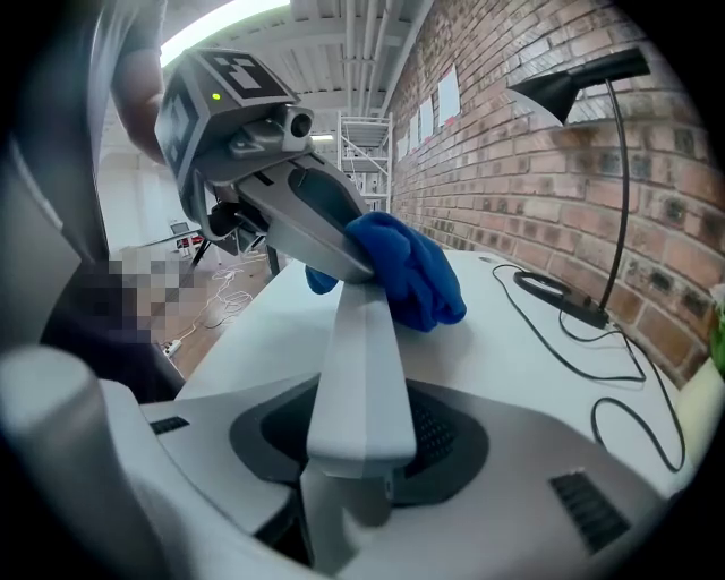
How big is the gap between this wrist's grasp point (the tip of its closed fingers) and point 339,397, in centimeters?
4.2

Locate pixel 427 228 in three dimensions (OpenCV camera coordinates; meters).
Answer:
(0.424, -0.375, 1.018)

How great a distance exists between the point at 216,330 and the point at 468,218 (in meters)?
1.84

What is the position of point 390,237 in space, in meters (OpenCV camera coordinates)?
(0.017, -0.028, 0.095)

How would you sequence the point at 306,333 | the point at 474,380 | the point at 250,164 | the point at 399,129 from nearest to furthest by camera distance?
the point at 250,164
the point at 474,380
the point at 306,333
the point at 399,129

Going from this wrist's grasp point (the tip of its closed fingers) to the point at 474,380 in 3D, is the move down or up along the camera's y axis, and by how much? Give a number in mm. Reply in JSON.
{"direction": "down", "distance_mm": 21}

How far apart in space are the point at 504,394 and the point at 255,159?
0.23m

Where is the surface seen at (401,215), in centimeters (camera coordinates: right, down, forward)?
(39.5, -69.8, 157.7)

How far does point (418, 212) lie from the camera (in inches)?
44.94

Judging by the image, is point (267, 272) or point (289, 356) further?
point (267, 272)

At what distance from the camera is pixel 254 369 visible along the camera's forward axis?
0.376 ft

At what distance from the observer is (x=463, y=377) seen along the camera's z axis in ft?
0.38

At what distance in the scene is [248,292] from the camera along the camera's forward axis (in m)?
1.69

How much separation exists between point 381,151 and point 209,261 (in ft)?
11.55

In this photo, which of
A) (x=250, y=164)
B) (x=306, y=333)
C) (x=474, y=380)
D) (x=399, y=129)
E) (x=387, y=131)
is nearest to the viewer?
(x=250, y=164)

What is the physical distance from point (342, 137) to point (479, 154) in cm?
176.1

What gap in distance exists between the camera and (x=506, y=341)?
0.14 metres

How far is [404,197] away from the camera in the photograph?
142.7cm

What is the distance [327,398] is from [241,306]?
1816 mm

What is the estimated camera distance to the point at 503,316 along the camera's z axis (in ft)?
0.60

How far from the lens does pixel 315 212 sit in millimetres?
95

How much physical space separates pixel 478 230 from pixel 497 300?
475mm

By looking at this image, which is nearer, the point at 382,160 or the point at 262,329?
the point at 262,329

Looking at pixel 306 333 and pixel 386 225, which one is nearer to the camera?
pixel 386 225

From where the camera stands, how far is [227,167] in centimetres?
6.6

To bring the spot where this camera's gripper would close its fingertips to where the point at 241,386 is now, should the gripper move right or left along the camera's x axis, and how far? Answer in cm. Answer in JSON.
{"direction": "left", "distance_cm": 8.1}

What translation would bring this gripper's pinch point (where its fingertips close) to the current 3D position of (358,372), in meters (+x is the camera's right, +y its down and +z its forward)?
(0.006, -0.014, -0.032)
